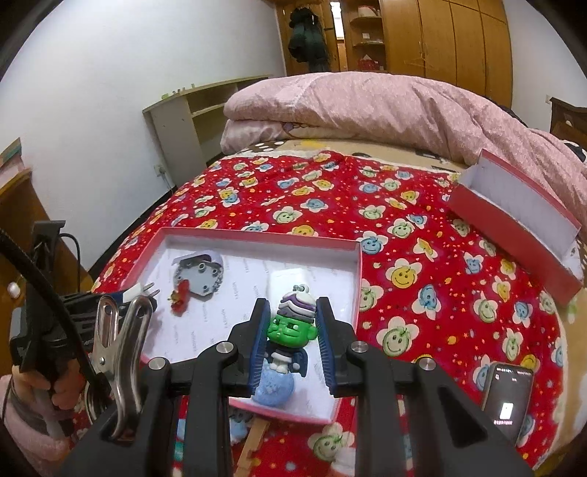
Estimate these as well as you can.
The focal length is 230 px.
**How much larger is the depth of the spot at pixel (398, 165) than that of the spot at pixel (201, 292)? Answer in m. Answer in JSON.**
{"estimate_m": 0.186}

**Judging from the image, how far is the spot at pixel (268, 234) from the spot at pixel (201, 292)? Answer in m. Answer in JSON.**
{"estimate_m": 0.102}

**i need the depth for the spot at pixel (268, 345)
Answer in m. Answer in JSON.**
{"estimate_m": 0.111}

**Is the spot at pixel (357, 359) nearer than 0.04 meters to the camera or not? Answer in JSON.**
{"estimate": false}

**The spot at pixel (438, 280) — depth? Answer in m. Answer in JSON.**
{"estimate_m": 0.212}

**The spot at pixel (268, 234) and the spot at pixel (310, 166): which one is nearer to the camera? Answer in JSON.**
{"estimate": "spot at pixel (268, 234)"}

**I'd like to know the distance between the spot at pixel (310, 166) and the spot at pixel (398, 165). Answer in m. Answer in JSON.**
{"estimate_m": 0.190}

